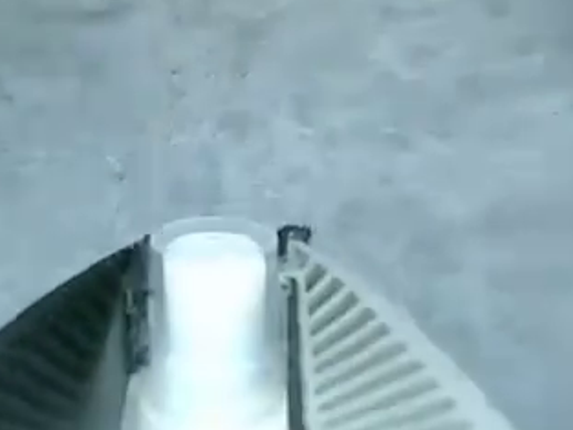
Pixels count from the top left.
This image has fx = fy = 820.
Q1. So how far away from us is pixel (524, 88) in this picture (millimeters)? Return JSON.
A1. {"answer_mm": 177}

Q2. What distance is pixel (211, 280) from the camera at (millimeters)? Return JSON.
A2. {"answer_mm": 115}

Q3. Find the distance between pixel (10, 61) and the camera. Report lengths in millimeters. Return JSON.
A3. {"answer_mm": 180}

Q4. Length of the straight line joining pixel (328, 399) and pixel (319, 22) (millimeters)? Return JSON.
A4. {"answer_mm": 100}

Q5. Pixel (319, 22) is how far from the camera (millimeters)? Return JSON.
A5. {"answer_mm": 174}

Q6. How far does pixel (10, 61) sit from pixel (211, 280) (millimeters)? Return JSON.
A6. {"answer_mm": 94}

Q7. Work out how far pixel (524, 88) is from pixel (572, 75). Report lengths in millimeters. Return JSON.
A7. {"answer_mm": 9}

